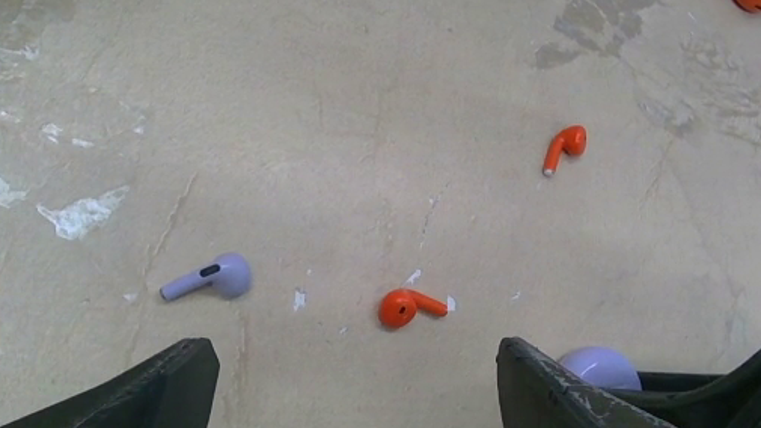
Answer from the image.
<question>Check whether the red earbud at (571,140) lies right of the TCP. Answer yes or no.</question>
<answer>yes</answer>
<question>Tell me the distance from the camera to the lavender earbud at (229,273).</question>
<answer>around 22 centimeters</answer>
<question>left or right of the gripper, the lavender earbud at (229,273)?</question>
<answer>left</answer>
